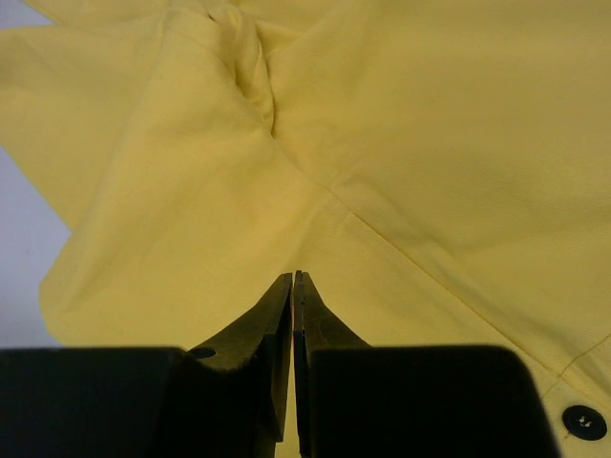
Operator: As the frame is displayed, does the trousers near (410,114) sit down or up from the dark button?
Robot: Up.
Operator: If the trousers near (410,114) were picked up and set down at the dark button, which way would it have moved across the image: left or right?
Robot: Right.
